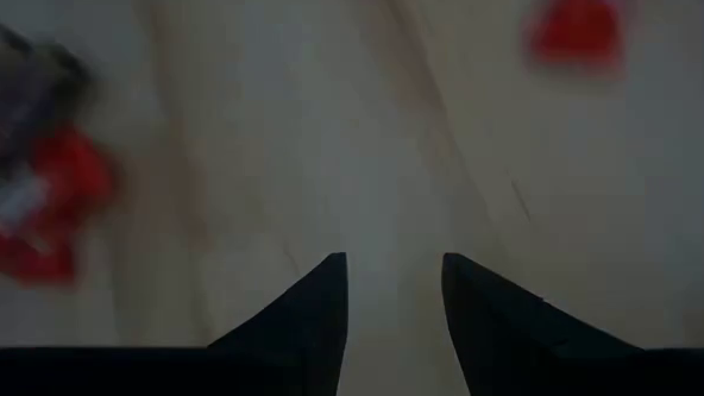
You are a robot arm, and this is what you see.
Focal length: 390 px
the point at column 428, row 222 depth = 6.4 inches
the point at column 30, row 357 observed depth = 1.4 inches
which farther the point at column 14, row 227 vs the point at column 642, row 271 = the point at column 14, row 227
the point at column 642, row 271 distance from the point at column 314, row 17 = 7.3 inches
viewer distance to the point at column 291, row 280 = 6.8 inches
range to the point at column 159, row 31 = 8.9 inches
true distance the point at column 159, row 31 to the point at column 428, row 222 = 7.5 inches
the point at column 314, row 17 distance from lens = 7.9 inches
